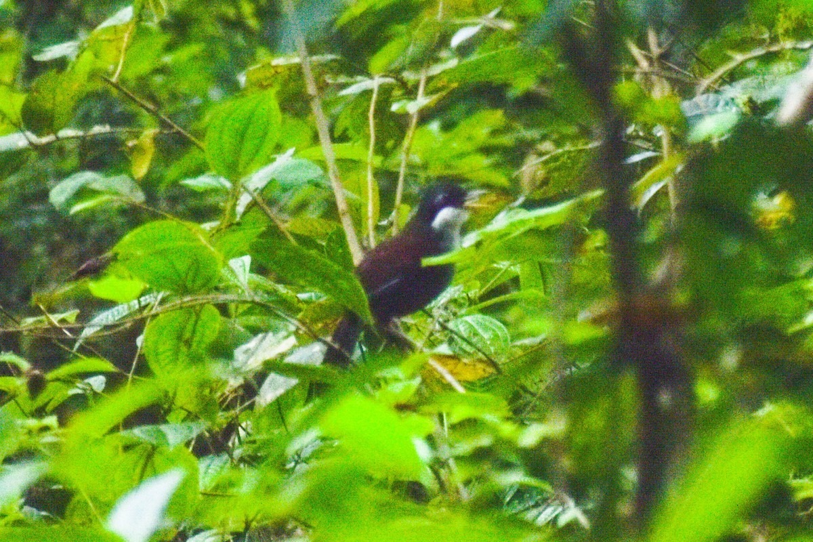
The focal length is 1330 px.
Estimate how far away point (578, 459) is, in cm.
66.6
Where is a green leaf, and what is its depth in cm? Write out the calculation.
Position in the image: (519, 224)
Opposite edges: (423, 261), (602, 194)
Apparent size = sqrt((602 - 423)^2 + (261 - 194)^2) = 191 px
Real size: about 13.2 cm
Distance = focal length * real size / apparent size = 1330 * 13.2 / 191 = 91.9 cm
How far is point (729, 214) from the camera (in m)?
0.61
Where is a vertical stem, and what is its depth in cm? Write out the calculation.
Position in the image: (661, 93)
Opposite edges: (651, 28), (672, 216)
Apparent size = sqrt((672 - 651)^2 + (216 - 28)^2) = 189 px
Real size: about 16.7 cm
Distance = focal length * real size / apparent size = 1330 * 16.7 / 189 = 117.5 cm
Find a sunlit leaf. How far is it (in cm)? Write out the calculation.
Position in the image: (311, 272)
Opposite edges: (255, 240), (371, 315)
Apparent size = sqrt((371 - 255)^2 + (315 - 240)^2) = 138 px
Real size: about 9.6 cm
Distance = focal length * real size / apparent size = 1330 * 9.6 / 138 = 92.5 cm
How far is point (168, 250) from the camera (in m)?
0.99
